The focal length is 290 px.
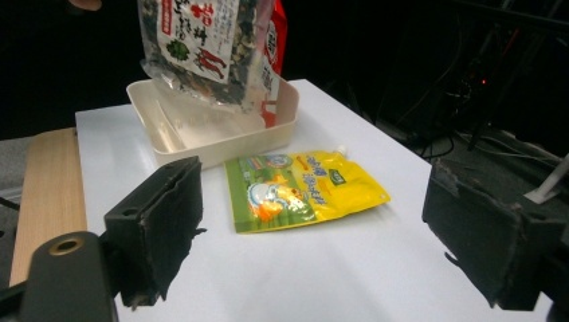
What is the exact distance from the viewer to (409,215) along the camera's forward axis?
0.393 meters

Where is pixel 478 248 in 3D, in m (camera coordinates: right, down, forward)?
(0.049, 0.022, 0.072)

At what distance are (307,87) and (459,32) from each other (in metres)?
0.946

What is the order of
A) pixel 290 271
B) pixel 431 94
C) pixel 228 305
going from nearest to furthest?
pixel 228 305 → pixel 290 271 → pixel 431 94

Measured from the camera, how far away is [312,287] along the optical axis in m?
0.298

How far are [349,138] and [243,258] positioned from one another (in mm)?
308

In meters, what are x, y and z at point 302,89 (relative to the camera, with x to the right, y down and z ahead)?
(0.044, -0.168, 0.688)

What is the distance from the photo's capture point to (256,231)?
0.345m

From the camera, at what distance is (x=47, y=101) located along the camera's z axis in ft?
3.759

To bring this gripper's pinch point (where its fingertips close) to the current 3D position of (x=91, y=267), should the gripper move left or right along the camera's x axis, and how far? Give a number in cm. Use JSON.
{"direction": "left", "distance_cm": 4.5}

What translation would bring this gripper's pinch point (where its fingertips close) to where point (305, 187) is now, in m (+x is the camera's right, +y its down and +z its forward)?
(0.020, 0.029, 0.278)

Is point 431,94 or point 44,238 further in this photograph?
point 431,94

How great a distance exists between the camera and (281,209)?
1.164 ft

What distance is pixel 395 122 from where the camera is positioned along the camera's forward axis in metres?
1.616

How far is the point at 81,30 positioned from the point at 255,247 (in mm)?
1156

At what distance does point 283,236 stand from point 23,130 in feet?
4.490

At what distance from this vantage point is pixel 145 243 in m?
0.064

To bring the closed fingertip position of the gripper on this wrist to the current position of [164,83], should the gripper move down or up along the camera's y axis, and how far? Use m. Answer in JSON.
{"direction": "up", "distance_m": 0.113}

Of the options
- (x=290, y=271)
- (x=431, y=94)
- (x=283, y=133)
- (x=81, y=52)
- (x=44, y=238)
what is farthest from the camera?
(x=431, y=94)

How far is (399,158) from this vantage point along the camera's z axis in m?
0.496

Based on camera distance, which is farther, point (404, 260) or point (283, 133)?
point (283, 133)

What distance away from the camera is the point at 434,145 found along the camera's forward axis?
1721 mm

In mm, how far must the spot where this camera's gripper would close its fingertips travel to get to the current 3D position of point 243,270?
229

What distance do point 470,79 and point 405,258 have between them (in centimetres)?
181.8

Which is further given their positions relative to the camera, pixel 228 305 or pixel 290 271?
pixel 290 271

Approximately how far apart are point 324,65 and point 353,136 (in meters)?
1.201

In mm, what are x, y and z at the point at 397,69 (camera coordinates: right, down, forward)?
(582, -467, 1484)
